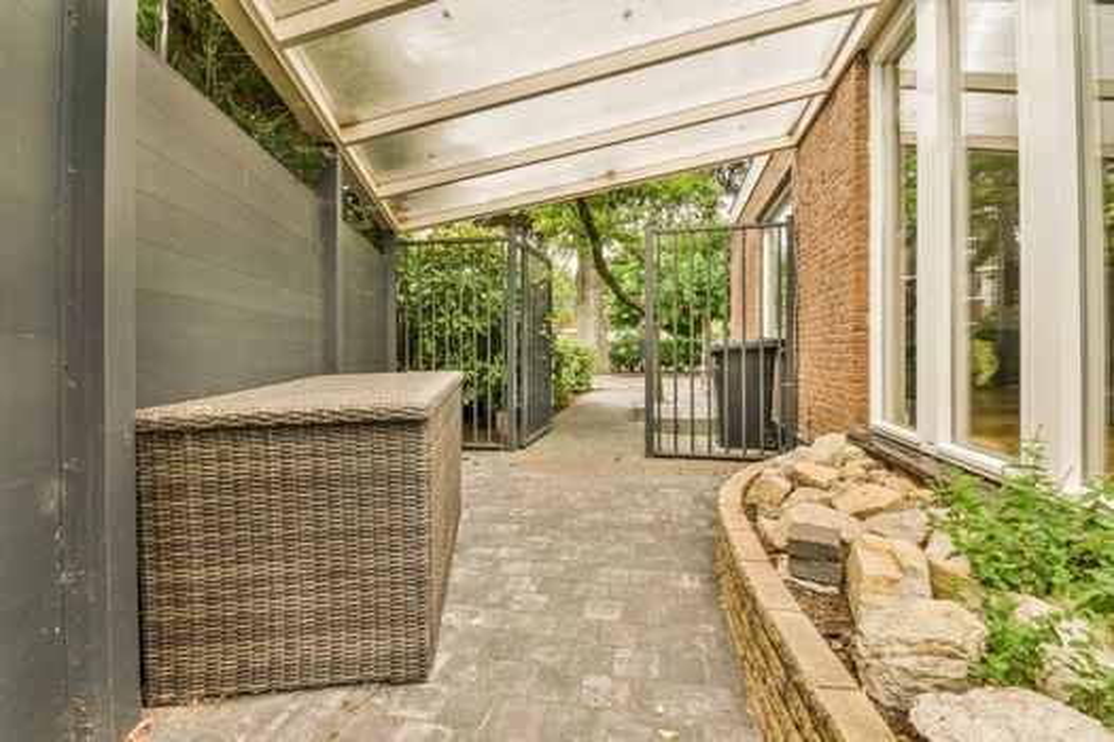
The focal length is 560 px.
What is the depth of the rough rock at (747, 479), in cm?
298.5
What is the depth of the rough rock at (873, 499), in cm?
208.0
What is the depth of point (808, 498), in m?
2.30
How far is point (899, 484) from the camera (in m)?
2.50
